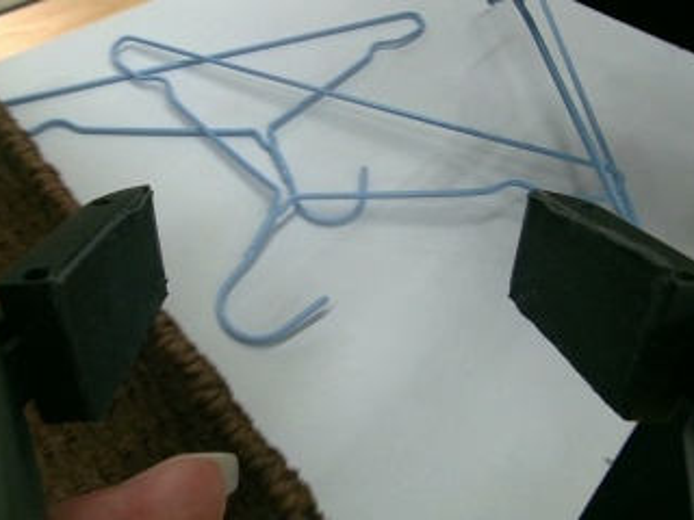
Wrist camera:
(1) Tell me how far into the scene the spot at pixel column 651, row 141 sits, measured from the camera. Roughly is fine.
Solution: Approximately 15 in.
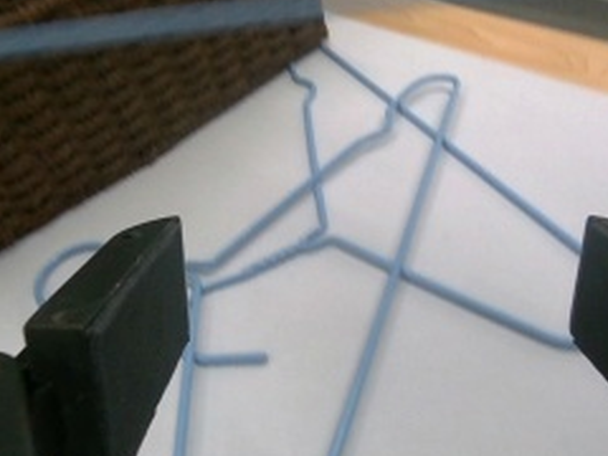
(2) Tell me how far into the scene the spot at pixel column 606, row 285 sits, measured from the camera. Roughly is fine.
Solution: Approximately 4 in.
